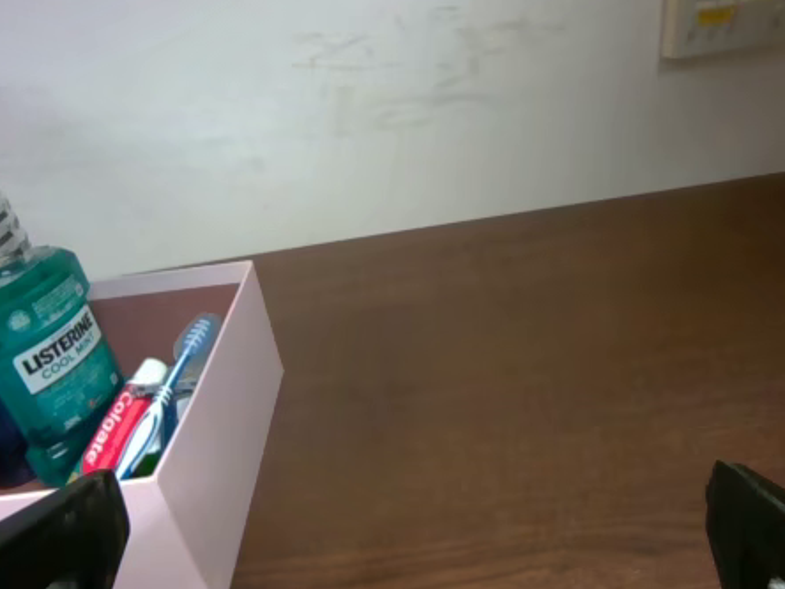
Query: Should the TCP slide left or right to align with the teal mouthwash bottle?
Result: left
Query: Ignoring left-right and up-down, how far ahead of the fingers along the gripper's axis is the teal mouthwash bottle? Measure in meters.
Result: 0.193
